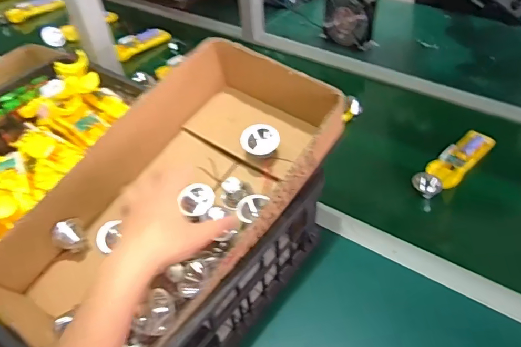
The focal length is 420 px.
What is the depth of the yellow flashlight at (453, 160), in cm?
74.5
